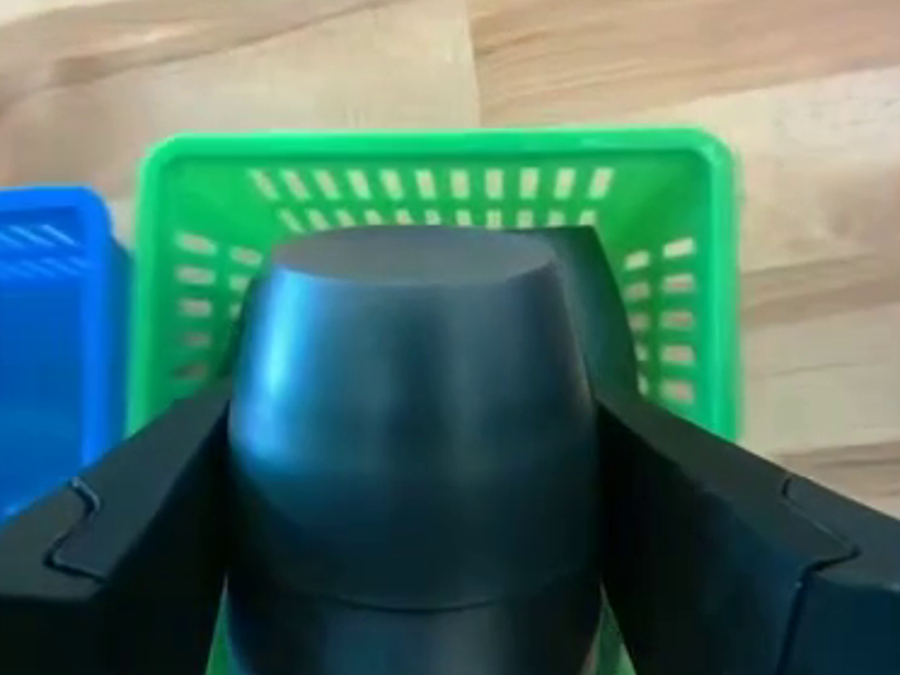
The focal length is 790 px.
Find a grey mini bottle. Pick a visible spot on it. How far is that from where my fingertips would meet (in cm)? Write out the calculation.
Where the fingertips would meet: pixel (424, 426), depth ~ 10.9 cm
Grey mini bottle: pixel (414, 591), depth ~ 7.7 cm
Forward = object depth - fingertip depth = 7.7 - 10.9 = -3.2 cm
Right of the fingertips ~ -0.4 cm
Down from the fingertips ~ 1.1 cm
Distance = sqrt(forward**2 + right**2 + down**2) = sqrt((-3.2)**2 + (-0.4)**2 + 1.1**2) = 3.4 cm
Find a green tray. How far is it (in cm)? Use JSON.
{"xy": [238, 192], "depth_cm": 16.8}
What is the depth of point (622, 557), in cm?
9.7
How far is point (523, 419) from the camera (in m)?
0.08
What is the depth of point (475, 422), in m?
0.08
